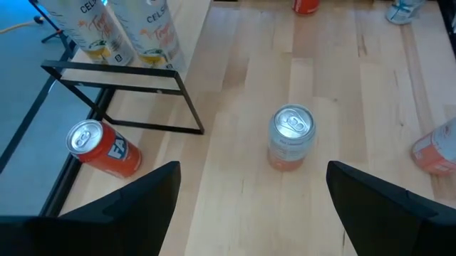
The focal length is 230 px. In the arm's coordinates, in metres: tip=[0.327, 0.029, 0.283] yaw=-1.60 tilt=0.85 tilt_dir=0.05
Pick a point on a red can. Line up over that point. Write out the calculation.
Red can: pixel (434, 148)
Spot straight below the gripper: (253, 230)
Error right in the image ≈ 0.275 m
Error up in the image ≈ 0.104 m
Image right, in the arm's axes = (cos(yaw), sin(yaw)) = (cos(-1.60), sin(-1.60)) = (-0.029, -1.000)
Image up, in the arm's axes = (-sin(yaw), cos(yaw)) = (1.000, -0.029)
Move = error right × image right + error up × image up = 0.275 × (-0.029, -1.000) + 0.104 × (1.000, -0.029) = (0.096, -0.278) m
Goal = tip + move = (0.327, 0.029) + (0.096, -0.278) = (0.423, -0.249) m
Length of the move = √(0.096² + (-0.278)²) = 0.294 m
Lined up to begin with (within 0.02 m)? 0.294 ≥ 0.02, so no
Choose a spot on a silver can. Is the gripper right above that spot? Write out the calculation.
Silver can: pixel (143, 15)
Spot straight below the gripper: (253, 230)
Error right in the image ≈ -0.102 m
Error up in the image ≈ 0.180 m
Image right, in the arm's axes = (cos(yaw), sin(yaw)) = (cos(-1.60), sin(-1.60)) = (-0.029, -1.000)
Image up, in the arm's axes = (-sin(yaw), cos(yaw)) = (1.000, -0.029)
Move = error right × image right + error up × image up = -0.102 × (-0.029, -1.000) + 0.180 × (1.000, -0.029) = (0.183, 0.097) m
Goal = tip + move = (0.327, 0.029) + (0.183, 0.097) = (0.510, 0.126) m
Length of the move = √(0.183² + 0.097²) = 0.207 m
Lined up (within 0.02 m)? 0.207 ≥ 0.02, so no
